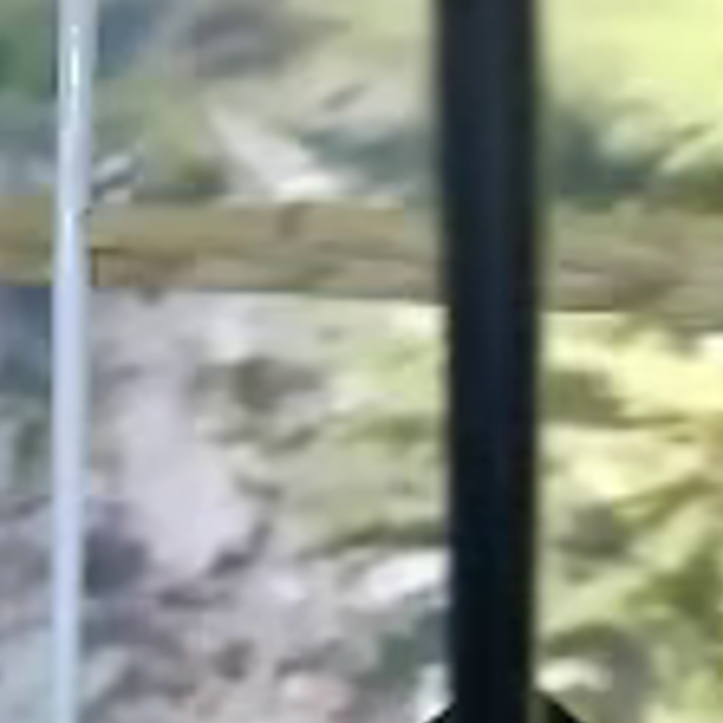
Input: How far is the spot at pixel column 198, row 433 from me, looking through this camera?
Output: ~37.7 cm
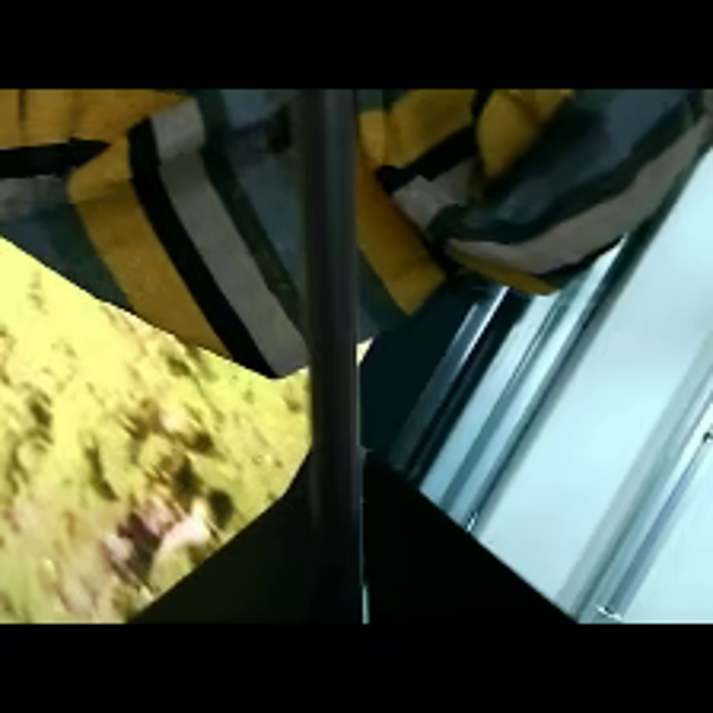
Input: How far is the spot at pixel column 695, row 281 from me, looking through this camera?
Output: ~43.4 cm
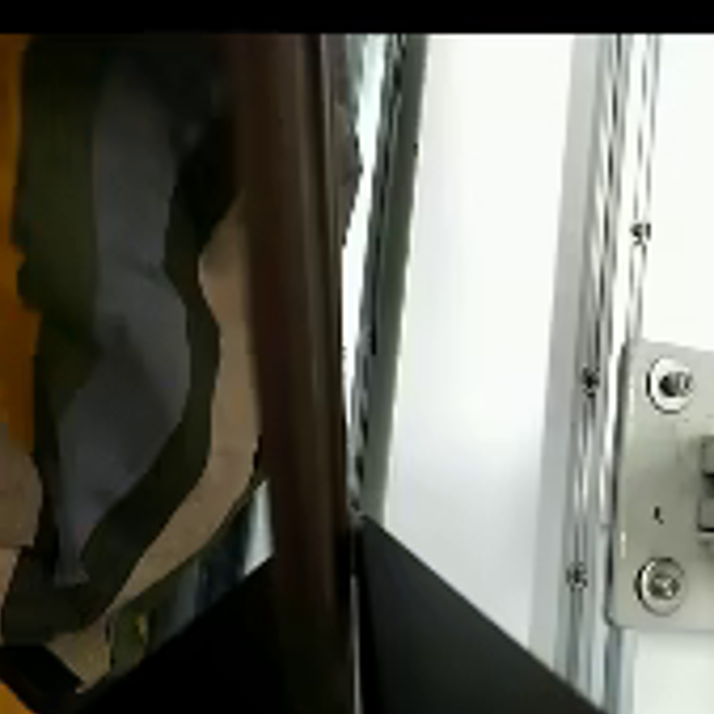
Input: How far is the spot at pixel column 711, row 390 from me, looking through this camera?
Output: ~37.1 cm
